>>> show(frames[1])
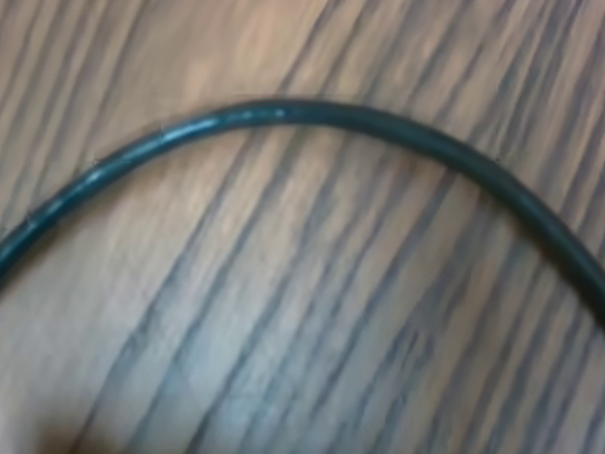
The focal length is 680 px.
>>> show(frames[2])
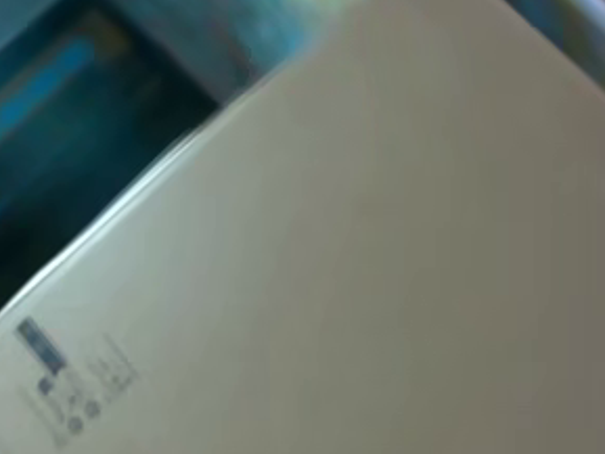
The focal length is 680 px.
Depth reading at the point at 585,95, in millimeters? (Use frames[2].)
The distance from the camera to the point at 585,95 is 700 millimeters.

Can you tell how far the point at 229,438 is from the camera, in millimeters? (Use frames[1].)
The point at 229,438 appears at a camera distance of 123 millimeters.

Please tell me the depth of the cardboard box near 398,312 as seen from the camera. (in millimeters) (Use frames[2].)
The z-distance from the camera to the cardboard box near 398,312 is 657 millimeters.

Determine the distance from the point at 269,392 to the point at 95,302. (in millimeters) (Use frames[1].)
The point at 95,302 lies at a distance from the point at 269,392 of about 38 millimeters.

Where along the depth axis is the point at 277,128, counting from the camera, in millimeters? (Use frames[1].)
The point at 277,128 sits 133 millimeters from the camera.

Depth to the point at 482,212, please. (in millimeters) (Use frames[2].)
Along the camera's viewing axis, the point at 482,212 is 676 millimeters out.

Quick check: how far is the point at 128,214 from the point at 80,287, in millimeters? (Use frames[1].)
The 3D distance between the point at 128,214 and the point at 80,287 comes to 17 millimeters.

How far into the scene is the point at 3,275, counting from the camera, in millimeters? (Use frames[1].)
The distance from the camera to the point at 3,275 is 133 millimeters.

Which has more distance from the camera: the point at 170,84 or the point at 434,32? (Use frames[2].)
Given the point at 434,32 and the point at 170,84, the farther one from the lens is the point at 170,84.

